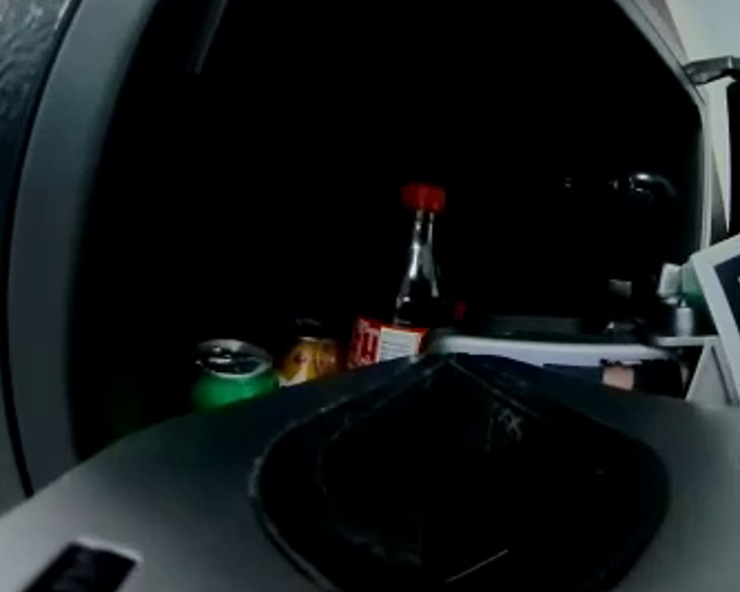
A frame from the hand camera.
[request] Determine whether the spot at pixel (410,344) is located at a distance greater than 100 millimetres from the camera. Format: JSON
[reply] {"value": true}
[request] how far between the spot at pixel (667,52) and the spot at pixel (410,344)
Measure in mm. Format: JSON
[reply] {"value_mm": 258}
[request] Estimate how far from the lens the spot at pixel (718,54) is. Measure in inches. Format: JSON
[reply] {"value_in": 25.7}
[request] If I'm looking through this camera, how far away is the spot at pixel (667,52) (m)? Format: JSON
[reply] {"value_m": 0.113}
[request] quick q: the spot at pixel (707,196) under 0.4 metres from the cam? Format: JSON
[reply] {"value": true}
